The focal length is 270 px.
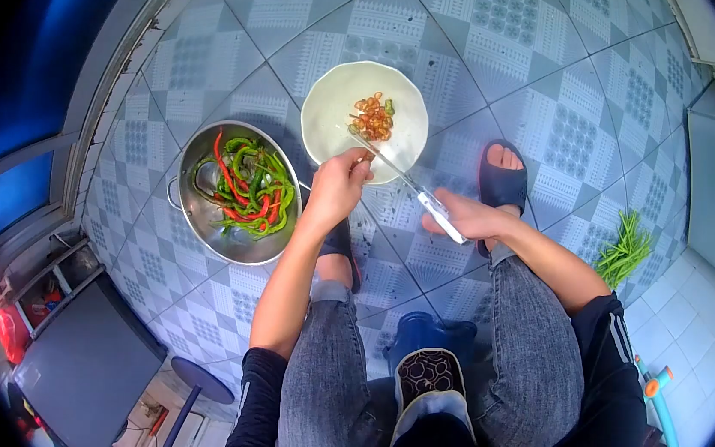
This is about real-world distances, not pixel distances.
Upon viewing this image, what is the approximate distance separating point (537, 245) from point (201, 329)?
1.036m

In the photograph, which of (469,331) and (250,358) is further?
(469,331)

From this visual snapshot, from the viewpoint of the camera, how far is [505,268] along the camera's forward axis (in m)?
0.352

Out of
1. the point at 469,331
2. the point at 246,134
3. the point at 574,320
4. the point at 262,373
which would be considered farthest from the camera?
the point at 469,331

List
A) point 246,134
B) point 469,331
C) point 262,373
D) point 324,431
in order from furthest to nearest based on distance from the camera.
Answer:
point 469,331
point 246,134
point 262,373
point 324,431

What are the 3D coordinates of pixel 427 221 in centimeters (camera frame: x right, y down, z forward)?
(9.0, -0.3, 33.0)

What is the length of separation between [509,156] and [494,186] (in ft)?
0.224

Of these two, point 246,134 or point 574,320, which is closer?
point 574,320

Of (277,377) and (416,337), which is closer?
(277,377)

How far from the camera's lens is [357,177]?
0.352 m

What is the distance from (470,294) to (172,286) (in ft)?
3.035

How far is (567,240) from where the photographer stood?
1.608ft

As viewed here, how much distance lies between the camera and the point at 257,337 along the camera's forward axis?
0.329m

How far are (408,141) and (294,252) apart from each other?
0.830ft

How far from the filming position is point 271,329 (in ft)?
1.058

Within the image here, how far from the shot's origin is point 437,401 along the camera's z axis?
1.038 ft

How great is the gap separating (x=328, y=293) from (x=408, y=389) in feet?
0.684

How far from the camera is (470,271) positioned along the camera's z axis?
0.554 metres

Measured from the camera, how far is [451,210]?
34.8 cm

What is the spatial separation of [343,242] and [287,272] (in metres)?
0.206

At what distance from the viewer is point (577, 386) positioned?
0.475 ft

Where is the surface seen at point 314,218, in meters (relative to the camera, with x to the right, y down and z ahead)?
(-0.052, -0.006, 0.318)

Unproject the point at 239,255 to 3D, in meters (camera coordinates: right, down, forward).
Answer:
(-0.265, 0.071, 0.547)
